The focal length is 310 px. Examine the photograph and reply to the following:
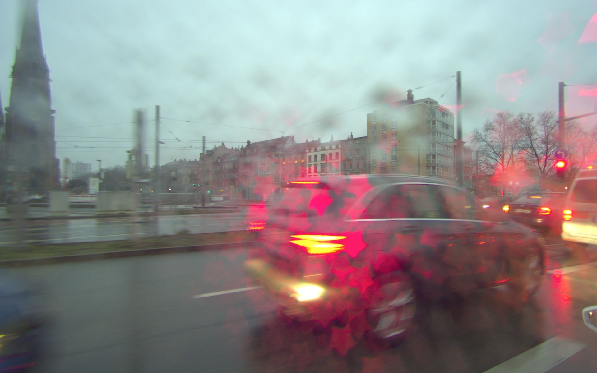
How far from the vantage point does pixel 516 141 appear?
17.6 meters

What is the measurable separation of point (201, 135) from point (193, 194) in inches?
598

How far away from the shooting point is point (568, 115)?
1599cm

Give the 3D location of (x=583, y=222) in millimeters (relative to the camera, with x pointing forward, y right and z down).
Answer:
(7545, 6968, 793)

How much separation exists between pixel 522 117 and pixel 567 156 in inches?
117

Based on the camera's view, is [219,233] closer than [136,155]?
No

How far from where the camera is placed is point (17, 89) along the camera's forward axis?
6.55 metres

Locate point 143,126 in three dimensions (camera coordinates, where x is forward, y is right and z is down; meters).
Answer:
(7.36, -3.79, -1.45)

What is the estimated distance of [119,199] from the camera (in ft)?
59.8

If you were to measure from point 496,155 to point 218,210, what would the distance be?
17674 mm

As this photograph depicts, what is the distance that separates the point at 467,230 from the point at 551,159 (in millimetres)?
17731

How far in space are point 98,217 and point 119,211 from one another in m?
1.80

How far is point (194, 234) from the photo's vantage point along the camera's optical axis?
9102 mm

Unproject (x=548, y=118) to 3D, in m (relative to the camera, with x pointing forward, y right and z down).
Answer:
(16.58, 13.45, -3.66)

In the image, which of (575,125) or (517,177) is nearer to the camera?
(575,125)

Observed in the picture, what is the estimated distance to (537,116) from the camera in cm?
1687

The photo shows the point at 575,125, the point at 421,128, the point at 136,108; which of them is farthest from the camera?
the point at 421,128

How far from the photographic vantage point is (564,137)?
16.3 metres

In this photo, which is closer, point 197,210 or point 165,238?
point 165,238

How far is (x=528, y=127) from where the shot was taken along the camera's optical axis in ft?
56.5

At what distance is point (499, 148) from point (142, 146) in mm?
18889

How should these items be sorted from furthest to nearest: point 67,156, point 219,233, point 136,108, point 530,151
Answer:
point 67,156 → point 530,151 → point 219,233 → point 136,108

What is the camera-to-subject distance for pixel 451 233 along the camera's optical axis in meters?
3.55
